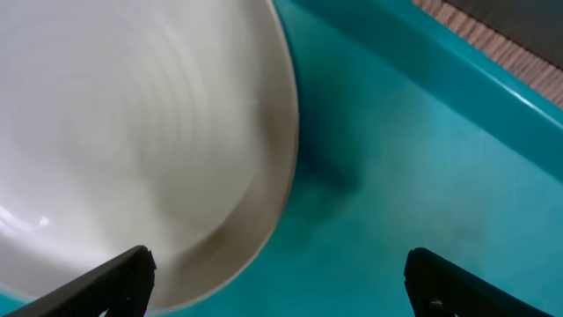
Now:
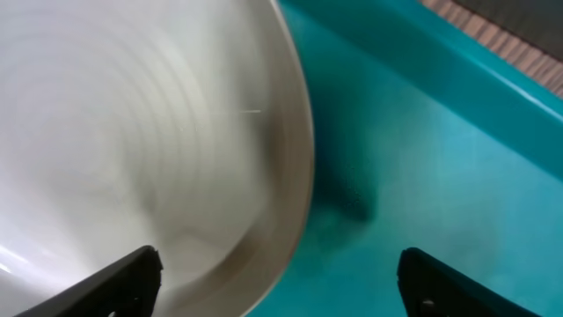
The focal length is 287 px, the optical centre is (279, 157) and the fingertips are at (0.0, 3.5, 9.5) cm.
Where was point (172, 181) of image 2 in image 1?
[173, 162]
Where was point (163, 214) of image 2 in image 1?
[164, 189]
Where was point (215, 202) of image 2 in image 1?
[211, 178]
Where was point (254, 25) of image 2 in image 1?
[252, 26]
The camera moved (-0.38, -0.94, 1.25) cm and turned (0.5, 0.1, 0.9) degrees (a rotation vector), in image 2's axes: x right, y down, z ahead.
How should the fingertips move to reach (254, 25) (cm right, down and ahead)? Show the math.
In image 1: (252, 26)
Lens distortion: small
Corrected for the turn = (252, 26) rotated by (-0.5, -0.1, -0.9) degrees = (250, 29)
Disparity in x = 250 - 254 = -4 px, too small to triangulate
Estimated depth ≈ 9.0 cm
Right of the camera = (x - centre x) × depth / focal length = (254 - 279) × 9.0 / 287 = -0.8 cm
Down from the camera = (y - centre y) × depth / focal length = (25 - 157) × 9.0 / 287 = -4.1 cm
From the fingertips = (right, down, depth) - fingertips = (-0.8, -4.1, 9.0) - (0.0, 3.5, 9.5) = (-0.8, -7.6, -0.5) cm
Would closing now pinch that exact spot? no
